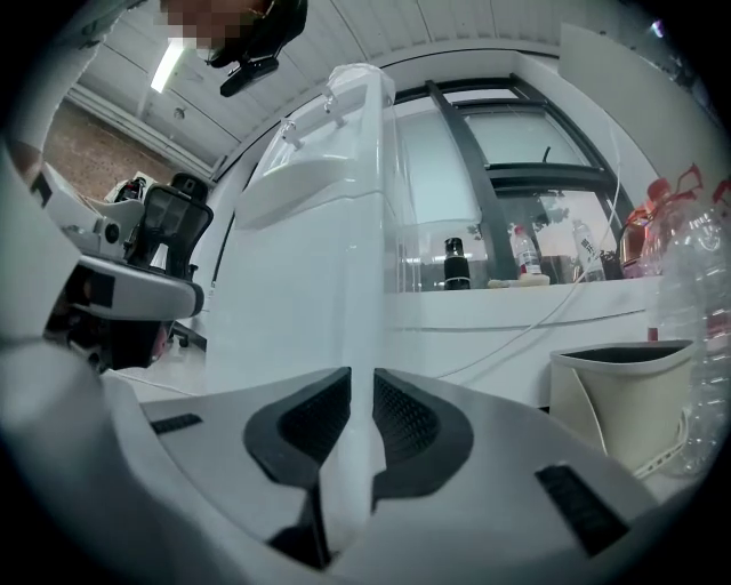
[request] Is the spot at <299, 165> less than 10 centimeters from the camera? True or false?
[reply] False.
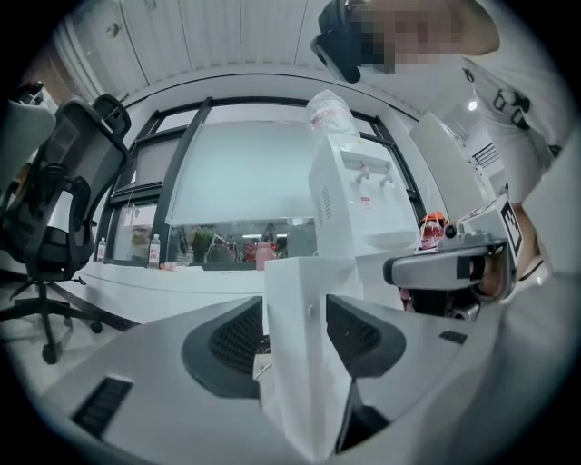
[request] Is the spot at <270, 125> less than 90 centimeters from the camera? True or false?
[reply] False.
